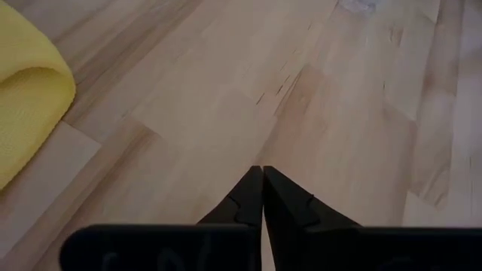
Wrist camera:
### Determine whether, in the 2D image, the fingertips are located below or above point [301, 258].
Above

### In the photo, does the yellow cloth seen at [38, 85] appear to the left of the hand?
Yes

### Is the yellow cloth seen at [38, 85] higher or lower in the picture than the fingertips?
Higher

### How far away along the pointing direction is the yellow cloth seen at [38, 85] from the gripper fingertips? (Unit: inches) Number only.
2

